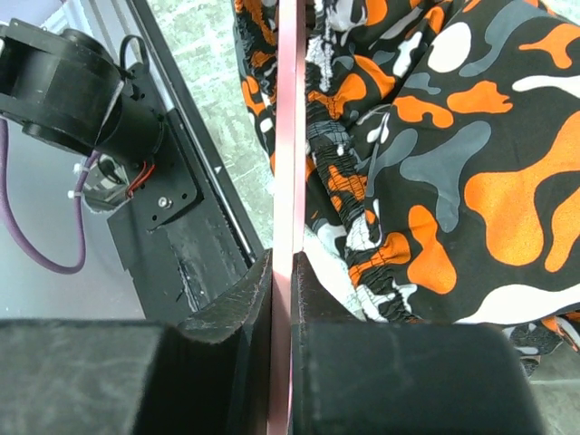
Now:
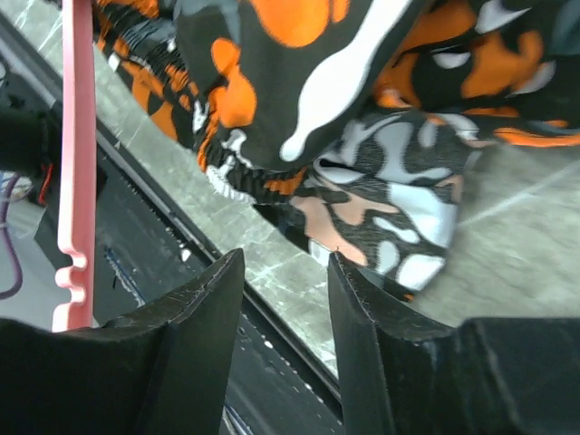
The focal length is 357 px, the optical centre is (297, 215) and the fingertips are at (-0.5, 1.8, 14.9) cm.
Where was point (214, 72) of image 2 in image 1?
[405, 224]
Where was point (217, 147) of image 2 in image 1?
[384, 280]
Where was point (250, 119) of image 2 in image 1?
[441, 292]
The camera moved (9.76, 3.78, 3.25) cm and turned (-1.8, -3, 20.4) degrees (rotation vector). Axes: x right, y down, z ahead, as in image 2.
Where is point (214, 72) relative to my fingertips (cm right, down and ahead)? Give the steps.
In image 1: (405, 224)
Lens distortion: small
With the camera's turn undone = (405, 224) rotated by (1.8, 3, -20.4) degrees = (420, 171)
Parallax in x = 420 - 214 = 206 px
Pixels from centre = 420 - 297 = 123 px
Depth = (focal length × move right - pixels from centre × move ahead) / parallax = (357 × 9.76 - 123 × 3.25) / 206 = (3484.32 - 399.75) / 206 = 3084.57 / 206 = 15.0 cm
Right of the camera = (x - centre x) × depth / focal length = (214 - 297) × 15.0 / 357 = -3.5 cm
Down from the camera = (y - centre y) × depth / focal length = (72 - 215) × 15.0 / 357 = -6.0 cm
Offset = (right, down, depth) - fingertips = (-3.5, -6.0, 15.0) - (-0.5, 1.8, 14.9) = (-3.0, -7.8, 0.1) cm
Between the fingers? no
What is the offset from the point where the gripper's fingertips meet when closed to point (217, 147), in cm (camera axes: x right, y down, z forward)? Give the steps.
In image 1: (384, 280)
Lens distortion: small
With the camera's turn undone = (384, 280) rotated by (1.8, 3, -20.4) degrees = (419, 232)
Parallax in x = 419 - 217 = 202 px
Pixels from centre = 419 - 297 = 122 px
Depth = (focal length × move right - pixels from centre × move ahead) / parallax = (357 × 9.76 - 122 × 3.25) / 202 = (3484.32 - 396.5) / 202 = 3087.82 / 202 = 15.3 cm
Right of the camera = (x - centre x) × depth / focal length = (217 - 297) × 15.3 / 357 = -3.4 cm
Down from the camera = (y - centre y) × depth / focal length = (147 - 215) × 15.3 / 357 = -2.9 cm
Offset = (right, down, depth) - fingertips = (-3.4, -2.9, 15.3) - (-0.5, 1.8, 14.9) = (-2.9, -4.7, 0.4) cm
Between the fingers? no
